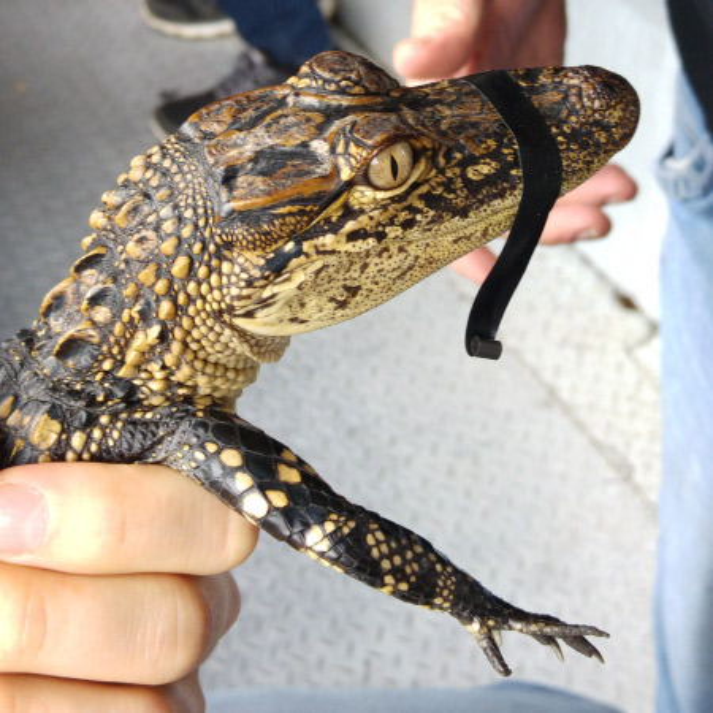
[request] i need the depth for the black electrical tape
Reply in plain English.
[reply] 23.4 centimetres from the camera.
